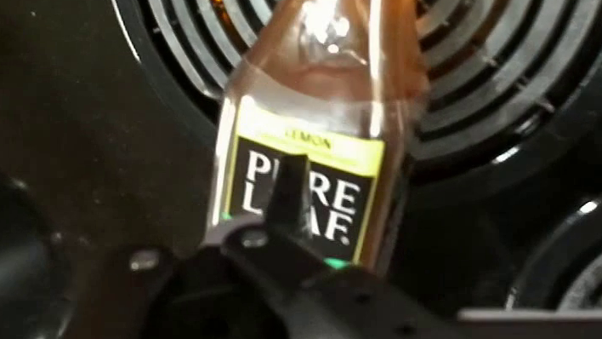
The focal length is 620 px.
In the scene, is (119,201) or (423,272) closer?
(423,272)

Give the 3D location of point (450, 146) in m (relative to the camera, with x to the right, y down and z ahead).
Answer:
(0.063, -0.009, 0.257)

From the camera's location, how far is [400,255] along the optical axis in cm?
29.3

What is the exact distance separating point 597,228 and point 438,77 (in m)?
0.09

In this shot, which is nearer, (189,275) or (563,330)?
(563,330)

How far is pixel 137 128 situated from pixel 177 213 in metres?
0.05

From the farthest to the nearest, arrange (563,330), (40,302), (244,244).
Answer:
1. (40,302)
2. (244,244)
3. (563,330)

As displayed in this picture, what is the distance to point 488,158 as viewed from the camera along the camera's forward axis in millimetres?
255

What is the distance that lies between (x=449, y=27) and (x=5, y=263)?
0.28 m

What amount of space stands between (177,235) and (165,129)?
0.196 ft

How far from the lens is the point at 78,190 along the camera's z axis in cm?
35.2

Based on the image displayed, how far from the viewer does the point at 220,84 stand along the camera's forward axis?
10.96 inches

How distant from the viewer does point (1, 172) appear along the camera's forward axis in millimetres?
371

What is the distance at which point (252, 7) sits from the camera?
10.20 inches

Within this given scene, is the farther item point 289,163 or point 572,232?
point 572,232

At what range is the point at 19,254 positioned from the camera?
37.1 centimetres

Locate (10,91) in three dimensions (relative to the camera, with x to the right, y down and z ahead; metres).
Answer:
(-0.151, -0.042, 0.342)

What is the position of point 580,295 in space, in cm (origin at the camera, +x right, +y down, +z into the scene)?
(11.9, 5.4, 26.0)

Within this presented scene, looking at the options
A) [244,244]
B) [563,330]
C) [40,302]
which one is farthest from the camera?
[40,302]

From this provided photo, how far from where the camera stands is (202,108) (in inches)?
11.31

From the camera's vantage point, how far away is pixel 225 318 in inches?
4.64

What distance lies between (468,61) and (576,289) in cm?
10.9

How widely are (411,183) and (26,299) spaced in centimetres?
23.4
